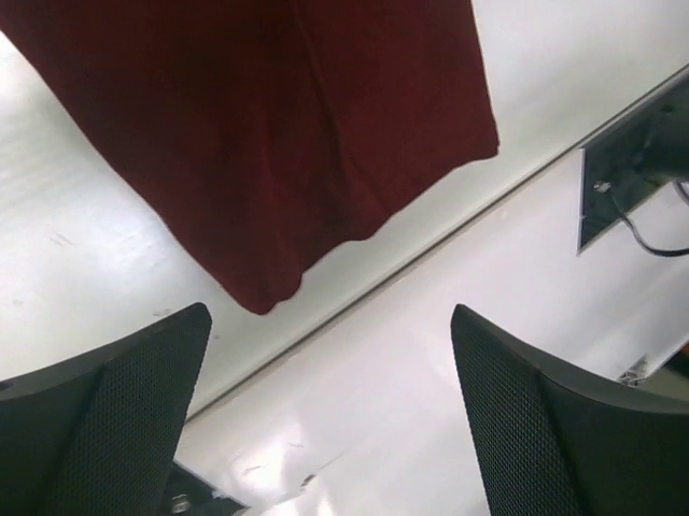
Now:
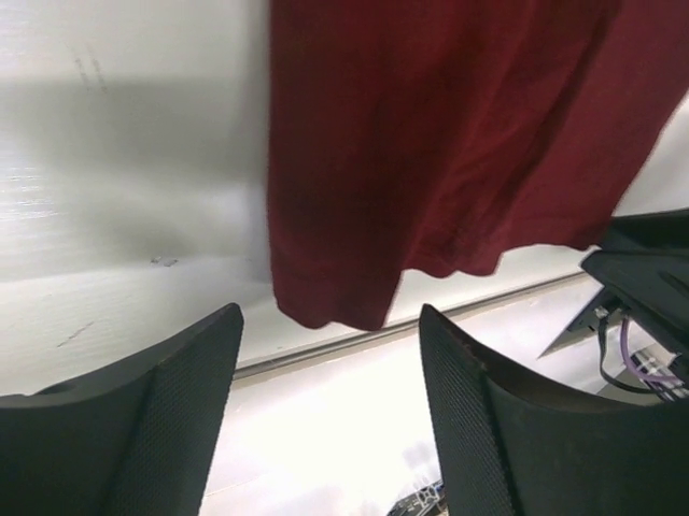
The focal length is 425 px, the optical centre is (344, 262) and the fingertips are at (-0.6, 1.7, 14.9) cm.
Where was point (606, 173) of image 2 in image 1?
[458, 92]
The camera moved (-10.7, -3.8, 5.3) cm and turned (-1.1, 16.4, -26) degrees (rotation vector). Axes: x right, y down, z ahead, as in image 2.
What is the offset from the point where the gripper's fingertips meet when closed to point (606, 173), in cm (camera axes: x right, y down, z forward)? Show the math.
Same point in image 1: (458, 92)
Lens distortion: small
With the camera's turn undone = (458, 92) rotated by (1.1, -16.4, 26) degrees = (399, 130)
Disparity in x = 399 - 606 = -207 px
Pixels from centre = 399 - 344 = 55 px
Depth = (focal length · move right - pixels from centre · move ahead) / disparity = (425 · (-10.7) - 55 · 5.3) / (-207) = (-4547.5 - 291.5) / (-207) = -4839 / (-207) = 23.4 cm
Right of the camera ≈ 14.6 cm
Down from the camera ≈ -4.9 cm
Offset = (right, down, depth) - fingertips = (14.6, -4.9, 23.4) - (-0.6, 1.7, 14.9) = (15.2, -6.6, 8.5) cm
Would the fingertips close on that exact spot? no
